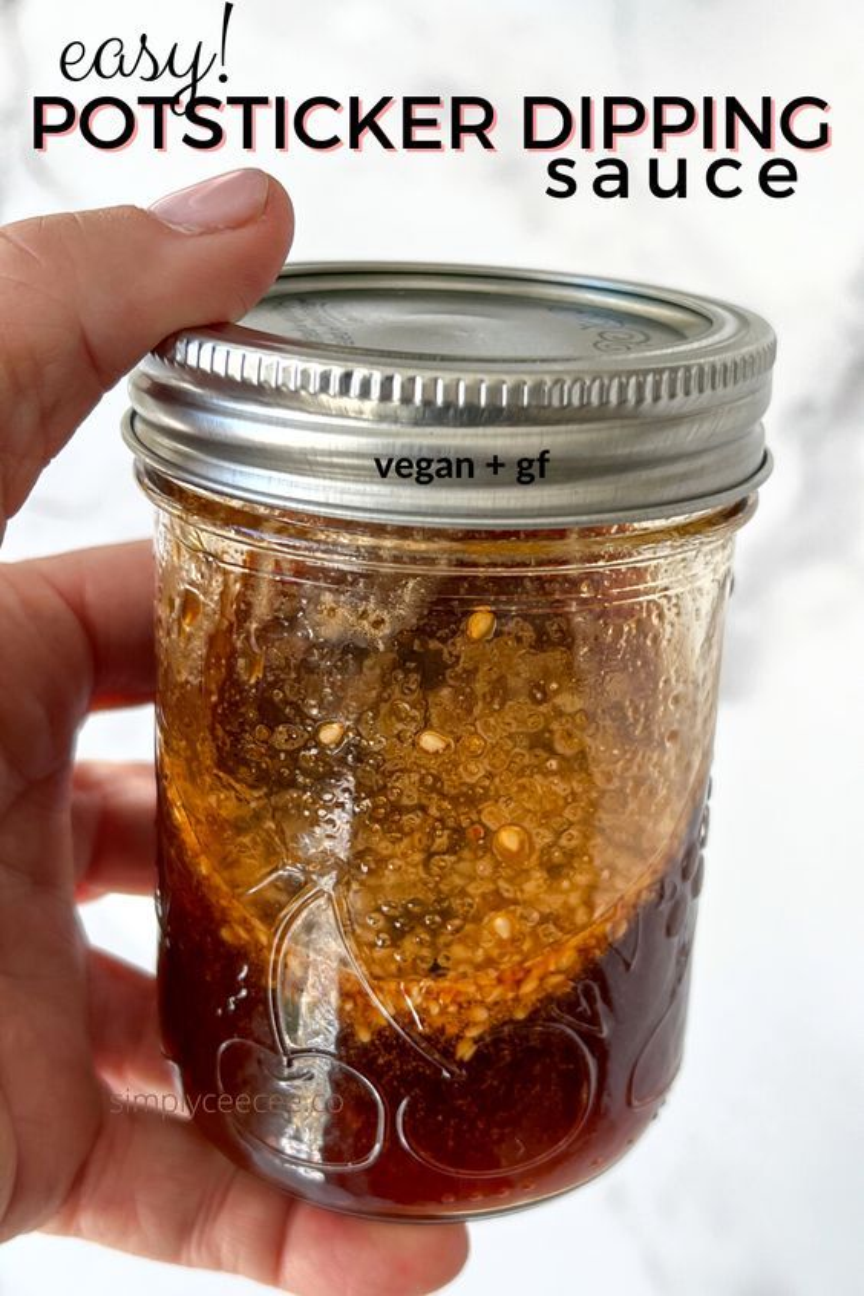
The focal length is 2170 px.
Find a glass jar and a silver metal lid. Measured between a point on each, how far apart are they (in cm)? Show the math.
Glass jar: at (441, 719), depth ≈ 24.2 cm
Silver metal lid: at (464, 400), depth ≈ 23.0 cm
Difference in the image plane ≈ 3.4 cm
Depth difference = 24.2 - 23.0 = 1.2 cm
Distance = √(difference in the image plane² + depth difference²) = √(3.4² + 1.2²) = 3.6 cm
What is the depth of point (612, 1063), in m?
0.27
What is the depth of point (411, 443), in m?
0.23
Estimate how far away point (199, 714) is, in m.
0.26
